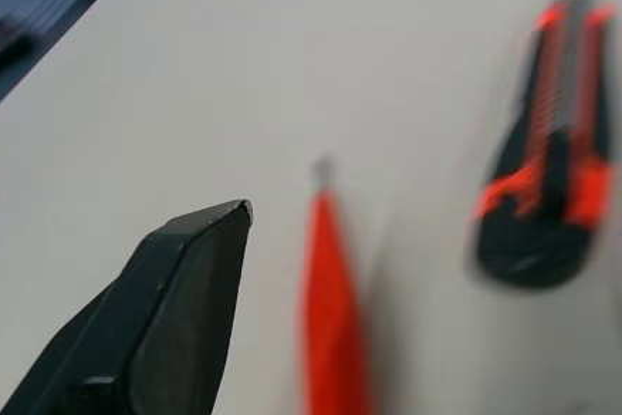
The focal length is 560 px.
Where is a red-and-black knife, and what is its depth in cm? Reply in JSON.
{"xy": [554, 169], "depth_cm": 17.4}
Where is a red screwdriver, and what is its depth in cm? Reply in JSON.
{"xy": [335, 347], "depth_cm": 15.9}
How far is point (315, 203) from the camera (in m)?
0.20
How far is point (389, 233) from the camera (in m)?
0.18
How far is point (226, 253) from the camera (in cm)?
9.0
